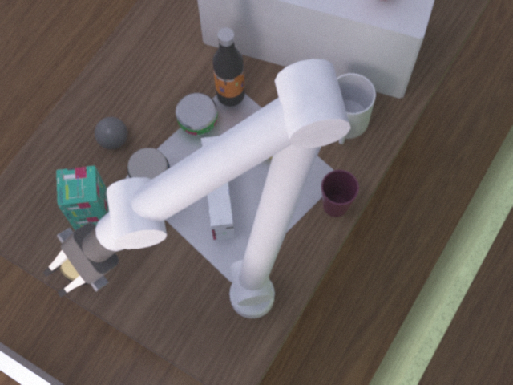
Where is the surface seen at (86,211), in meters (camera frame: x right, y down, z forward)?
(-0.308, 0.034, 1.457)

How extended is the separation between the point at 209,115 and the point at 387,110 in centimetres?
37.3

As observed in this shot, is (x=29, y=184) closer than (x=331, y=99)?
No

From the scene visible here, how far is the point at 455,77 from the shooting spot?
7.869 ft

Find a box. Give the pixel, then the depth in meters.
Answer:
[82, 196], 1.418 meters

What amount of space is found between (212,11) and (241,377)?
28.39 inches

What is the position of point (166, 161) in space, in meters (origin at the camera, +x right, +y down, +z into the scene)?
(-0.169, -0.058, 1.508)

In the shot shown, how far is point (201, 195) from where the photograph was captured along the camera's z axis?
0.929 meters

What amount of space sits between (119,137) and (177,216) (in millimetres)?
197

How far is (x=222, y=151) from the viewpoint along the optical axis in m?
0.881

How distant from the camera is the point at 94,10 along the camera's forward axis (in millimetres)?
2496

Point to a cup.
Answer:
(338, 192)

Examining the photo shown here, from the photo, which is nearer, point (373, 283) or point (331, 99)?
point (331, 99)

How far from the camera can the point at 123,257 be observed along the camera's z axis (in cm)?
157.9

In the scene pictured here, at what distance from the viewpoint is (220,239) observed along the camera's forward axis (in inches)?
62.34

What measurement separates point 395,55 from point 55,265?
0.775m

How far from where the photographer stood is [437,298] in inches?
52.82

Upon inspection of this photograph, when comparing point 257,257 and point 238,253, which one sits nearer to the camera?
point 257,257

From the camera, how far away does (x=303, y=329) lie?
6.988 feet
